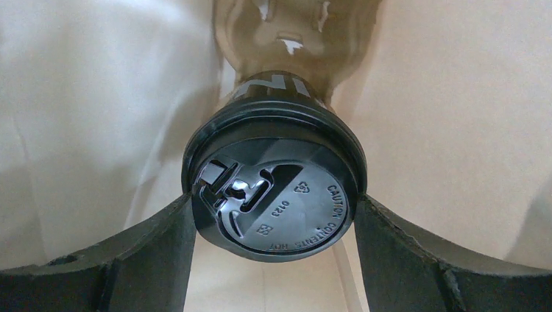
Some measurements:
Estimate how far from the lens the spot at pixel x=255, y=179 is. It's 13.4 centimeters away.
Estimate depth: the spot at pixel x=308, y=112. Roughly 13.0 centimeters.
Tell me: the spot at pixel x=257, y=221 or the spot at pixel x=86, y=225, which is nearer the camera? The spot at pixel x=257, y=221.
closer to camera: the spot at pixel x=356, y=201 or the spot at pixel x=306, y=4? The spot at pixel x=356, y=201 is the nearer one.
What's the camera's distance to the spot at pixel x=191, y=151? Estimated at 13.8 centimeters.
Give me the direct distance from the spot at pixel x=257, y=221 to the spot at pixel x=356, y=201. ~4.5 centimeters
